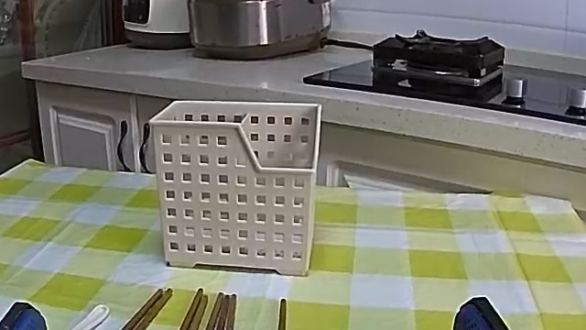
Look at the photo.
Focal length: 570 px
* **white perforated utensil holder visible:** Yes
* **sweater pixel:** Not in view
